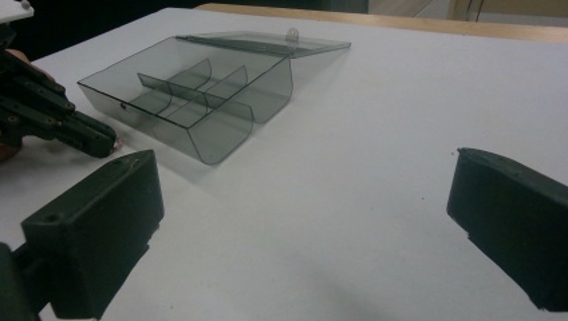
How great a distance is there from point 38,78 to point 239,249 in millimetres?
234

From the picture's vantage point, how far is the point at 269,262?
16.6 centimetres

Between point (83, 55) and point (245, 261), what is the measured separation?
50.8cm

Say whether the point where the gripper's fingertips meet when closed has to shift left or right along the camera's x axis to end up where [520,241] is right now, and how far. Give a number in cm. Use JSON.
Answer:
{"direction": "right", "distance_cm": 4.7}

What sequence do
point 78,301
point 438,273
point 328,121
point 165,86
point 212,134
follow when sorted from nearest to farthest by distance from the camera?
point 78,301, point 438,273, point 212,134, point 328,121, point 165,86

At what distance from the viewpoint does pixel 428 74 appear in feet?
0.952

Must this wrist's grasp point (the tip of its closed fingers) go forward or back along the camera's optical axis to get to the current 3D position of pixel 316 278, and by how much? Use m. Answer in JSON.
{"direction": "forward", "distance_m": 0.042}

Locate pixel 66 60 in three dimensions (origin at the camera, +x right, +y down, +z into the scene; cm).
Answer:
(-36.1, -16.6, 48.0)

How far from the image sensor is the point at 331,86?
299 millimetres

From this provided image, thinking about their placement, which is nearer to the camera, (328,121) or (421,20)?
(328,121)

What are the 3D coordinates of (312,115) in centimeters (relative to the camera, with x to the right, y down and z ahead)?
(2.7, -4.1, 26.6)

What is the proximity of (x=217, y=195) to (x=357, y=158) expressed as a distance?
0.106 metres

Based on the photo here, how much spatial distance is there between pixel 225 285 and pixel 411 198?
0.405 ft

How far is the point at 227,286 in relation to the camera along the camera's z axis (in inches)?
6.24

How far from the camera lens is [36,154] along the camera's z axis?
28.5 centimetres

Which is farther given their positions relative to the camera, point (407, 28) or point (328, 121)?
point (407, 28)

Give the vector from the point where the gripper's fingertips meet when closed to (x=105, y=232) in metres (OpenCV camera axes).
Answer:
(-0.048, 0.009, -0.049)

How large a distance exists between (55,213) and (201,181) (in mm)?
168

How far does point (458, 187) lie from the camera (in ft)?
0.280

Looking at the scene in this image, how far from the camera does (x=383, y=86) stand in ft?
0.934

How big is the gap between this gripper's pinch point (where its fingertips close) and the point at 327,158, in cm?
11.2

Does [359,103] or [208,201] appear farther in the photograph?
[359,103]

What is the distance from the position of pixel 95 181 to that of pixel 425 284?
0.149 metres

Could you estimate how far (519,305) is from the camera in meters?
0.132

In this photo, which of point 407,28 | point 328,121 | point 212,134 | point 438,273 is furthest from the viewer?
point 407,28

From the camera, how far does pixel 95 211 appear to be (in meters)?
0.061

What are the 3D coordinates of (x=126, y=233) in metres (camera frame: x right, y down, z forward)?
(-0.038, 0.018, 0.071)
